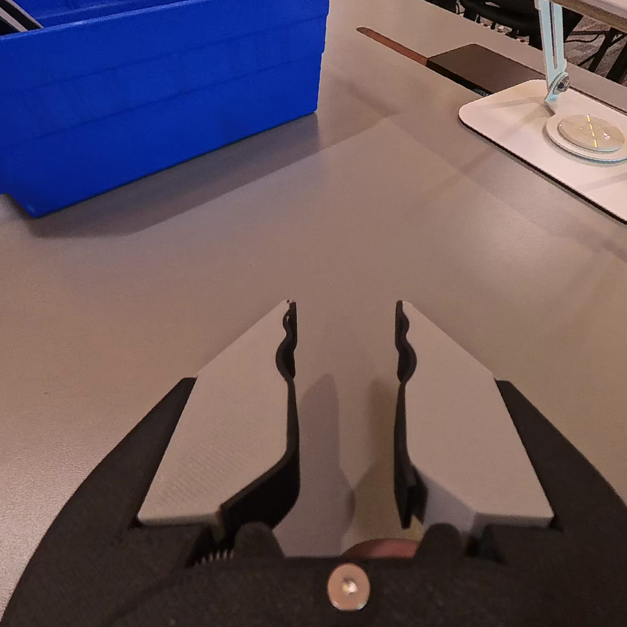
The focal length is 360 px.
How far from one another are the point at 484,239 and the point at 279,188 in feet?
0.55

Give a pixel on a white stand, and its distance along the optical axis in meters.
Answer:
(593, 155), 0.325 meters

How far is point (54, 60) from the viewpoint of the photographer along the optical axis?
9.00 inches

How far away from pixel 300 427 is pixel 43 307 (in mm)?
176

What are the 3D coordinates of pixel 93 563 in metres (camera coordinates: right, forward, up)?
(-0.033, 0.057, -0.039)

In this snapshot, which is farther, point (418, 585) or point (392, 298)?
point (392, 298)

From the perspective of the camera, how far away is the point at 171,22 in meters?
0.25

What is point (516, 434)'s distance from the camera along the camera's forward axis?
2.86 inches

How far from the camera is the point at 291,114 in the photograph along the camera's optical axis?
363 mm

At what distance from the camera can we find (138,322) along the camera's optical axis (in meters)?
0.23

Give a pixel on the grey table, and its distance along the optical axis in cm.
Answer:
(429, 257), 26.0 cm

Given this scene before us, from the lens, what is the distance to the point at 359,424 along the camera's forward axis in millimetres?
187

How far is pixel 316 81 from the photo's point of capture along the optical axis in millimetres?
354

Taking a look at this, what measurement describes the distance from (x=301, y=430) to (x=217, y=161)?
250 millimetres

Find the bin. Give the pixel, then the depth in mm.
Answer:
(126, 94), 263 mm

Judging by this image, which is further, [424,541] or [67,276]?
[67,276]

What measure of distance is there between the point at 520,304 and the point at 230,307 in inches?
7.58

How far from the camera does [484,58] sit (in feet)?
1.55

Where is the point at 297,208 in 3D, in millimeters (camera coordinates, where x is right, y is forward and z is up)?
(-10, 294, 80)
